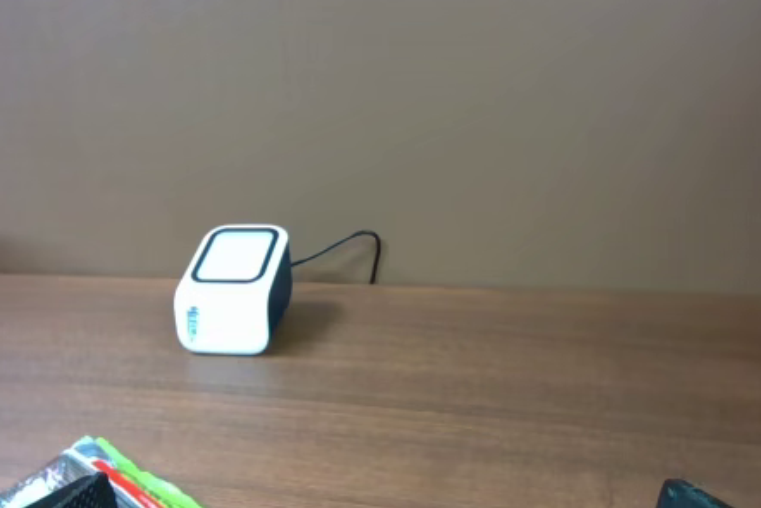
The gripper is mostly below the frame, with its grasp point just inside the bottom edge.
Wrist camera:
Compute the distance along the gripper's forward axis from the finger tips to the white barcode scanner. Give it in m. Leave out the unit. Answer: 0.383
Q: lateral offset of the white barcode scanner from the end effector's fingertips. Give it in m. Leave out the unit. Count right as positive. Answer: -0.135
